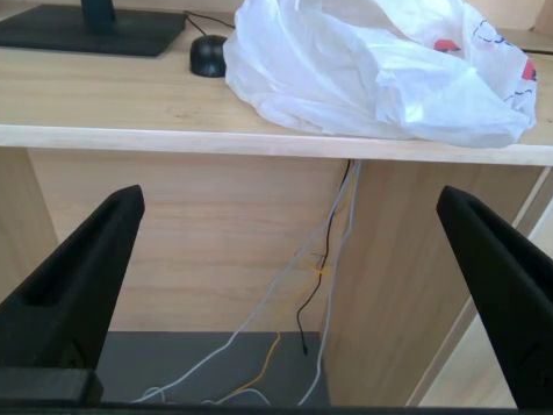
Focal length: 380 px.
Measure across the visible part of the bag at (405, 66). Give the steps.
Actual size: about 30.4 cm
Opposite edges: (225, 54), (535, 76)
Size in pixels = sqrt((535 - 225)^2 + (76 - 54)^2) = 311 px
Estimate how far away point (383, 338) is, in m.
0.71
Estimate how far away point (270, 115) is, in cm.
32.5
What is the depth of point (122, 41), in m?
0.47
